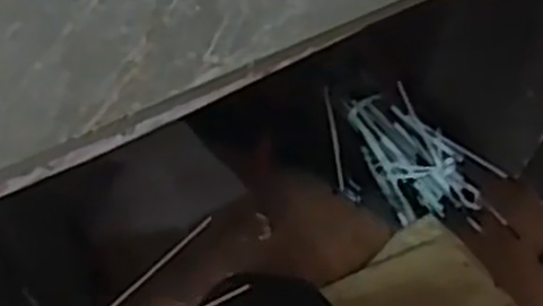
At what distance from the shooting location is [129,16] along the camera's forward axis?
36.5cm

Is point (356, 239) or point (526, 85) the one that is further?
point (356, 239)

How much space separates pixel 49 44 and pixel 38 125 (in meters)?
0.038

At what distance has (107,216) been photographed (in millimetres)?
1137

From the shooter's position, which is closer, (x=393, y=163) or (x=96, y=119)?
(x=96, y=119)

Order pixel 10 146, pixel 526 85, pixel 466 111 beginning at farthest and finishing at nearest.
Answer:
pixel 466 111, pixel 526 85, pixel 10 146

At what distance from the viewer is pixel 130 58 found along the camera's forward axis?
1.170 ft

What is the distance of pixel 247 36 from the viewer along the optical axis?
36.1cm

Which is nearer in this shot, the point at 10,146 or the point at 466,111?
the point at 10,146

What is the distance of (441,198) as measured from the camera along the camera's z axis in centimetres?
113.1

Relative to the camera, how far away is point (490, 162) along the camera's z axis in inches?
42.43

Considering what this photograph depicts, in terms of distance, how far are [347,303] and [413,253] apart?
10.7cm

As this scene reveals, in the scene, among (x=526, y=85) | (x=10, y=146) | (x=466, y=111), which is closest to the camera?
(x=10, y=146)

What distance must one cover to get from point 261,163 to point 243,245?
11.2 centimetres

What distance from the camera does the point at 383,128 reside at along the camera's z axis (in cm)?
117.4

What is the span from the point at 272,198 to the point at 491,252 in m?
0.296

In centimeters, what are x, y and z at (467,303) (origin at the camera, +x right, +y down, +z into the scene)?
(24.0, 18.3, 110.0)

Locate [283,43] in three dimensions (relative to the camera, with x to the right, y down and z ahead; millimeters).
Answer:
(5, -46, 361)

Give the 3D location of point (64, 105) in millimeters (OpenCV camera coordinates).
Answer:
(-83, -19, 347)

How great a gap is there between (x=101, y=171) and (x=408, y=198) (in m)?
0.402

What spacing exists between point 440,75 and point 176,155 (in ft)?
1.184

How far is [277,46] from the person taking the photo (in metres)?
0.360

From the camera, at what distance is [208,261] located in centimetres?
116.5
